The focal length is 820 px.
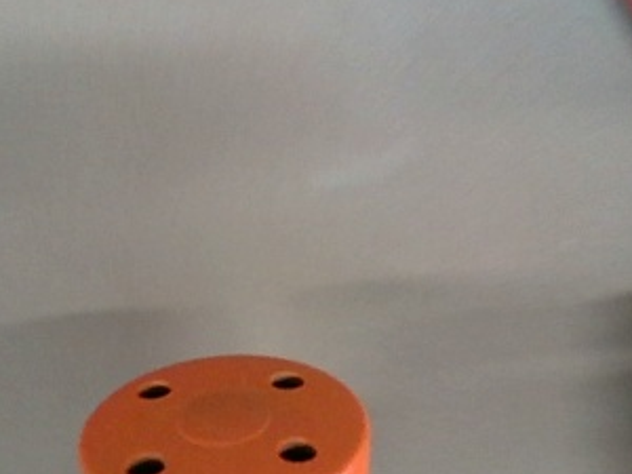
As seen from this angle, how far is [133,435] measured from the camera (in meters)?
0.129

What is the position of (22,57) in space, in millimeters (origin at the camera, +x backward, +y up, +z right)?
(-176, 39, -64)

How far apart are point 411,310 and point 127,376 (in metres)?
0.073

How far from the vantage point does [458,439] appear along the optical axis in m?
0.217

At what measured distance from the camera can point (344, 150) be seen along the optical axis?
0.626 ft

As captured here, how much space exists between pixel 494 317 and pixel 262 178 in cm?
6.9

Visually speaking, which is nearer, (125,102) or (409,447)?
(125,102)

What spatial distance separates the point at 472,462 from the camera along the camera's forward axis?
220 mm

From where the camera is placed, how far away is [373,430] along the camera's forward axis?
214 mm

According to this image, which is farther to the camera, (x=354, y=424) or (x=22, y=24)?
(x=22, y=24)

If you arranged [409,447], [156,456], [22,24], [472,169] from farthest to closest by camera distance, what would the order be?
1. [409,447]
2. [472,169]
3. [22,24]
4. [156,456]

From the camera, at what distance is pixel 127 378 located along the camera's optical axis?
201mm

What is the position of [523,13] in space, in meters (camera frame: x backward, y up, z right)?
(-0.186, 0.050, 0.046)

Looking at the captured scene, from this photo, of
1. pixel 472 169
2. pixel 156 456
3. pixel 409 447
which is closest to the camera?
pixel 156 456

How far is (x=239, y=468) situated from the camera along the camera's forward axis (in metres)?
0.122

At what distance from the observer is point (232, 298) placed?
198mm

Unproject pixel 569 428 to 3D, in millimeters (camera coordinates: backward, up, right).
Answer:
(-220, -52, 68)

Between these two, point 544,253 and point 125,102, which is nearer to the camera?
point 125,102

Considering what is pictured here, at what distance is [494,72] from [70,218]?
0.338 ft

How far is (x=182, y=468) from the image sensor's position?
122 mm

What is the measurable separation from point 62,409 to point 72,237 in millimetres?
46

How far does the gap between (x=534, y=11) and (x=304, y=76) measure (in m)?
0.054
